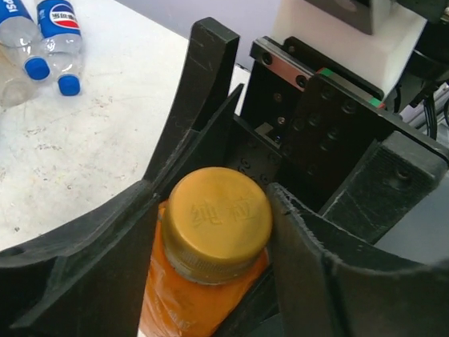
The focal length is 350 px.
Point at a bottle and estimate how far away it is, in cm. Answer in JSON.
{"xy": [209, 262], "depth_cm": 11.4}
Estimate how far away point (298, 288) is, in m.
0.089
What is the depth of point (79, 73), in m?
0.566
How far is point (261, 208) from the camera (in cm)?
12.7
